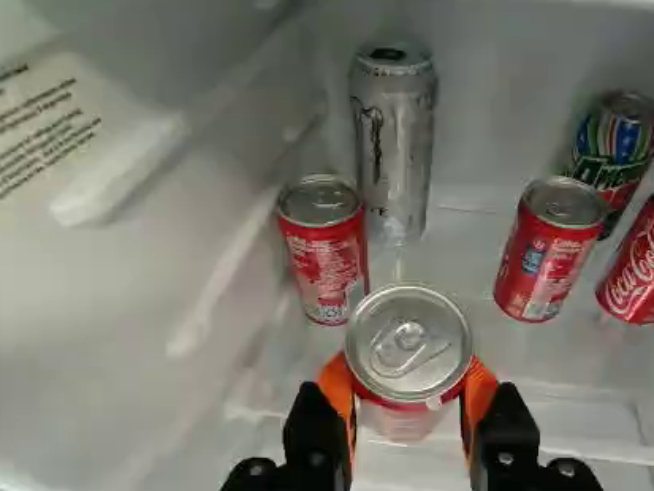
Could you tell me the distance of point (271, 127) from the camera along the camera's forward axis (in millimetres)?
297

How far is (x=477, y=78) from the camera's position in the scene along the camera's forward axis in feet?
1.140

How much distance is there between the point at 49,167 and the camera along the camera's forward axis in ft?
0.491

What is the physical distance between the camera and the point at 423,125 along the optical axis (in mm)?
292

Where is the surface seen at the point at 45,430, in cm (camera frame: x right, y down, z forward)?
(-10.0, 6.7, 14.8)

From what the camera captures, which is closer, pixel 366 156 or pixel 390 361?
pixel 390 361

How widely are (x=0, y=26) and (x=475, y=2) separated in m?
0.307

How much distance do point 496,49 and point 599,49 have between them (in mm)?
84

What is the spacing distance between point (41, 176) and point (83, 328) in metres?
0.056

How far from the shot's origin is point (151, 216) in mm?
193

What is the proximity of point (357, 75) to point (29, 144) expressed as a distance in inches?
7.91

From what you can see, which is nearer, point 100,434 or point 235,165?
point 100,434

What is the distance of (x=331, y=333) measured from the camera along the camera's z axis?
31.4 centimetres

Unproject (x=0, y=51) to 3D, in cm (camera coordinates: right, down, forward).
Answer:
(-8.9, -5.3, 13.3)

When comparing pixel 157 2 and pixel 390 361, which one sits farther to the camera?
pixel 157 2

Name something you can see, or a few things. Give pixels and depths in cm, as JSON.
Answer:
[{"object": "green can", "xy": [621, 140], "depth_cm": 27.1}, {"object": "drink can", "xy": [407, 344], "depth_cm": 13.8}]

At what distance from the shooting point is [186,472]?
224 millimetres

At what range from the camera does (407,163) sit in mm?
308
